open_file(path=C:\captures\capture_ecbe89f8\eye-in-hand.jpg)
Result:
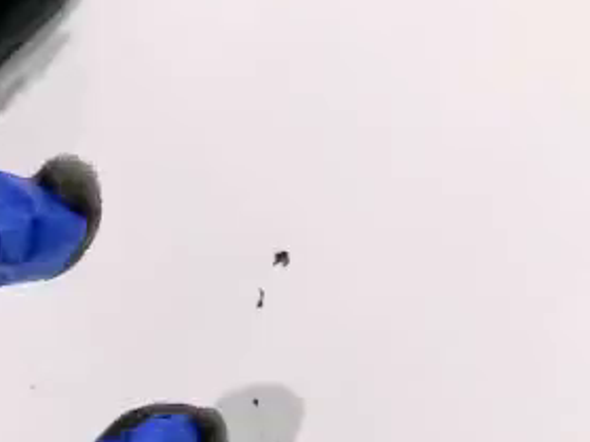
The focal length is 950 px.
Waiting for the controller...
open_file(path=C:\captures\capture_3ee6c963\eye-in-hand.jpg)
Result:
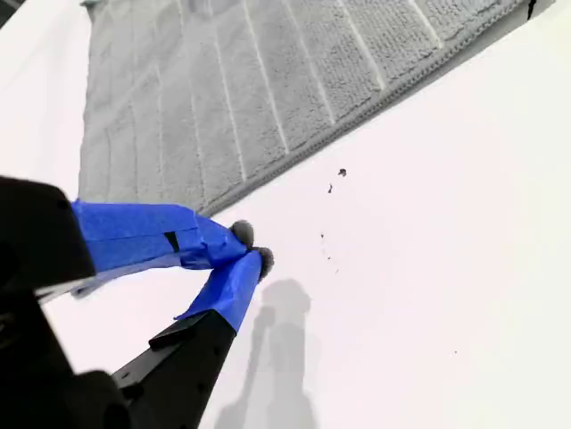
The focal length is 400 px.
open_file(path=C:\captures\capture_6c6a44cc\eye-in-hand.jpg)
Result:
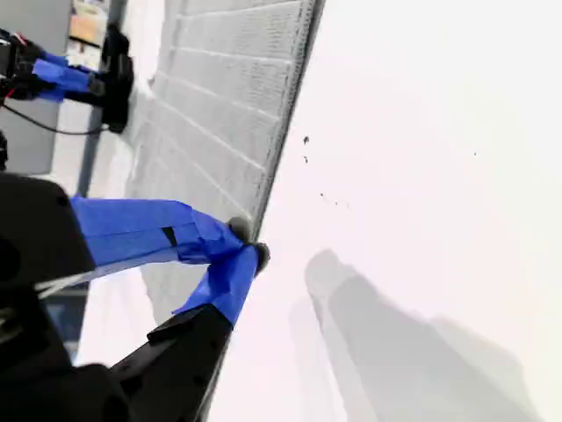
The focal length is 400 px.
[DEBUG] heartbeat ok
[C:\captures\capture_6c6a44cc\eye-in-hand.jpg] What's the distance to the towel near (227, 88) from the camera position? 9.9 inches
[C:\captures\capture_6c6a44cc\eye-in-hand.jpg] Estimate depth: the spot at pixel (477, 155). 4.1 inches
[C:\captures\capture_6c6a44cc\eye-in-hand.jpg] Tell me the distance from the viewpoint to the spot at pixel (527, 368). 3.5 inches
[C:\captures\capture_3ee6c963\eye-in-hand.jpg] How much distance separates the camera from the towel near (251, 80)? 8.9 inches
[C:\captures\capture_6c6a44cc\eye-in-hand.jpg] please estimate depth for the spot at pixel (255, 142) 8.2 inches
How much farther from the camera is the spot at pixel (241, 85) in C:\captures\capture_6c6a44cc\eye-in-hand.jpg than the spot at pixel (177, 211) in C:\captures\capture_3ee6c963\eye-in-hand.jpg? 5.0 inches
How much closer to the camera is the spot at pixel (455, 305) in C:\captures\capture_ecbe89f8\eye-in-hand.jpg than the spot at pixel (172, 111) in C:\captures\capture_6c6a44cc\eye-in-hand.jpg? 8.3 inches
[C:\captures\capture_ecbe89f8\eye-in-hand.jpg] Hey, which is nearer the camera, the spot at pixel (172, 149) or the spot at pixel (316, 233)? the spot at pixel (316, 233)
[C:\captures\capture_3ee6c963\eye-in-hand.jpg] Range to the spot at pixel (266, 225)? 7.3 inches
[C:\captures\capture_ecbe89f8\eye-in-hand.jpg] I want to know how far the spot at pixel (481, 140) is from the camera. 6.6 inches
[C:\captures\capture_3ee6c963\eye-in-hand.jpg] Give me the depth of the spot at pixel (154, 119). 10.8 inches
